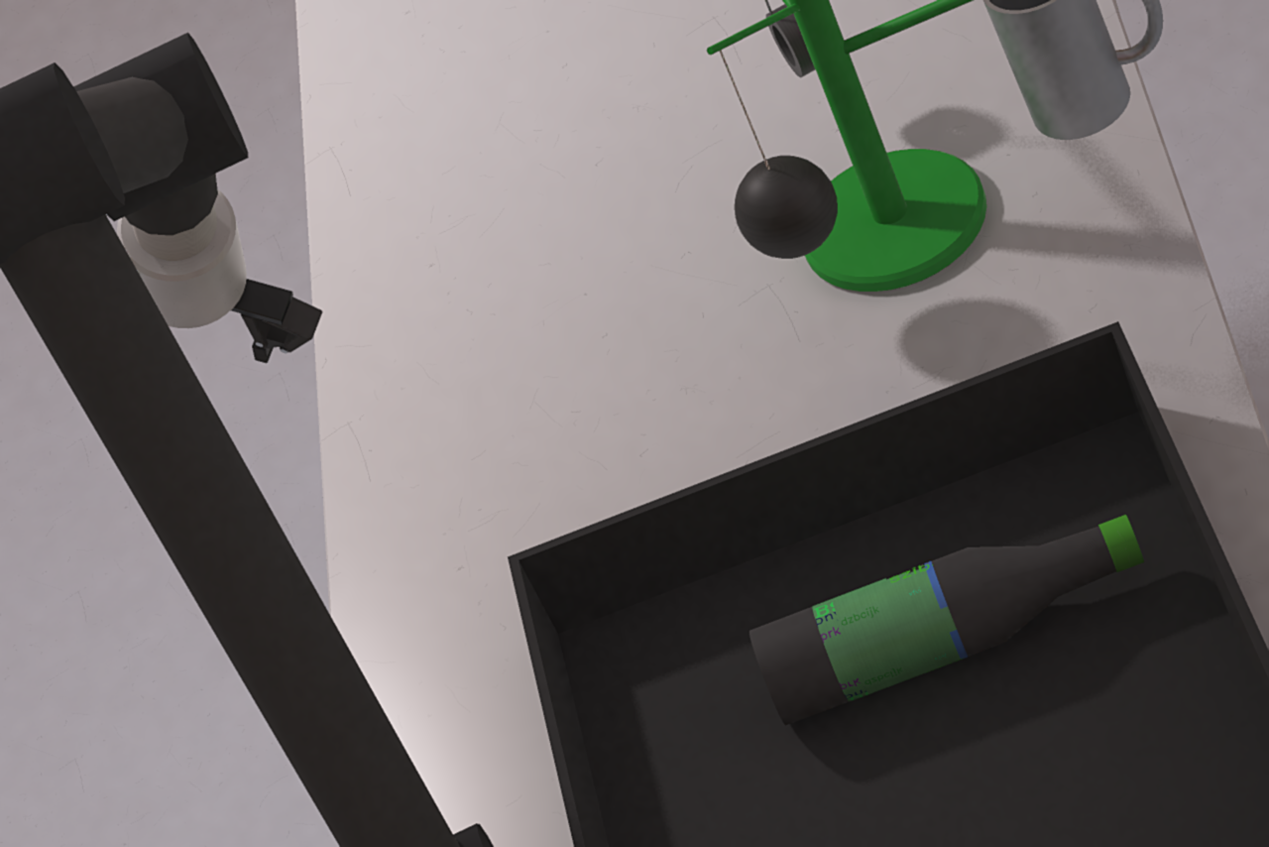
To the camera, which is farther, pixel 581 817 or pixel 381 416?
pixel 381 416

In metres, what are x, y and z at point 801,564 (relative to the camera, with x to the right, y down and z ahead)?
(0.104, 0.088, 2.141)

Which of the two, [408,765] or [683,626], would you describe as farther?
[683,626]

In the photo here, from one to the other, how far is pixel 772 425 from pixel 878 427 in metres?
0.147

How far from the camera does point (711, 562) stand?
7.066 feet

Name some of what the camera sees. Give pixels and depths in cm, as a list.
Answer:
- bottle (927, 617): 200.7 cm

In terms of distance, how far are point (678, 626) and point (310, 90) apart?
702 mm

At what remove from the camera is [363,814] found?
1.785m

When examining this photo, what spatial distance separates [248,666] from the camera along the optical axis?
1.733 metres

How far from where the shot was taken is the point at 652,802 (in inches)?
80.65

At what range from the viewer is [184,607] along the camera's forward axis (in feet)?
11.699

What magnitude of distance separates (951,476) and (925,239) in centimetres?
21.5

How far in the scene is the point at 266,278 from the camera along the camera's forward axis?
3897mm

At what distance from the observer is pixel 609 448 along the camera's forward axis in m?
2.275

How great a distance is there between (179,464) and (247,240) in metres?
2.318

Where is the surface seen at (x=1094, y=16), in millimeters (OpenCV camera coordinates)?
(288, -255, 2164)

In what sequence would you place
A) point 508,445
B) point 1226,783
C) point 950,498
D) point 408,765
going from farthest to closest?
point 508,445 → point 950,498 → point 1226,783 → point 408,765

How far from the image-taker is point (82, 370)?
64.19 inches
